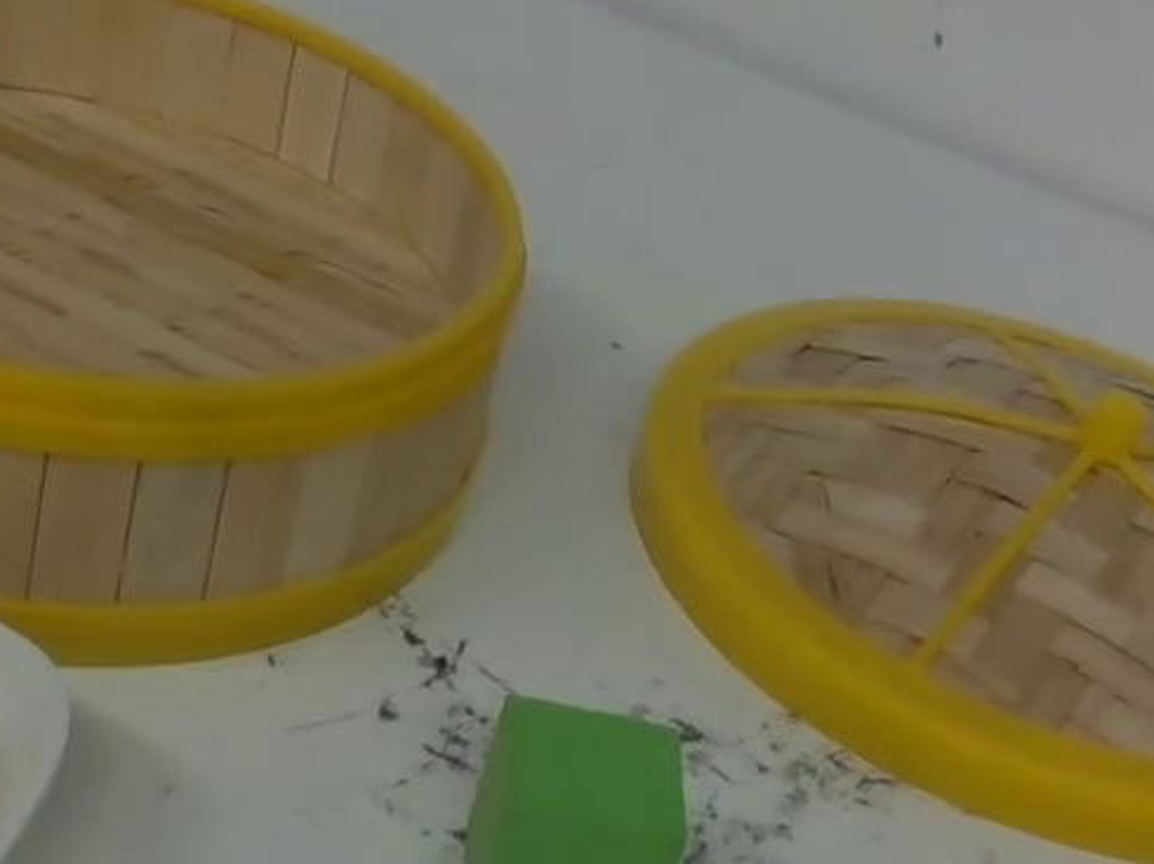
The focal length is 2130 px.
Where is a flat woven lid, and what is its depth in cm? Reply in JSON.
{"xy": [1060, 573], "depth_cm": 49.9}
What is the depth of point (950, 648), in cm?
47.9
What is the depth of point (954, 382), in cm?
55.9
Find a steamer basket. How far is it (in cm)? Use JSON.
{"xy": [20, 278], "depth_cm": 50.7}
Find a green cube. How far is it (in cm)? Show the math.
Pixel: (578, 825)
Edges: (470, 812), (685, 856)
Size in the image = √((685 - 470)² + (856 - 812)²) = 219 px
Actual size ≈ 4.1 cm
Distance from the camera = focal length · actual size / size in the image = 2130 · 4.1 / 219 = 39.9 cm
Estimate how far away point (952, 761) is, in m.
0.463
